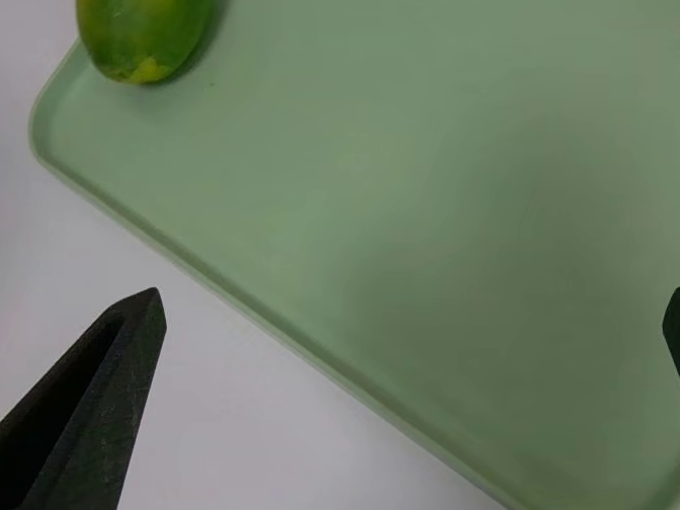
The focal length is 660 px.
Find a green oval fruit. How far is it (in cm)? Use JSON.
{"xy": [141, 6], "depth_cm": 30.2}
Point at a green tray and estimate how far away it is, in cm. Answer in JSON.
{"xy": [455, 155], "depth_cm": 29.2}
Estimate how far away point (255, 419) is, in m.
0.297
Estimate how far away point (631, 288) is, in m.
0.256
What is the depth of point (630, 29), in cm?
27.9
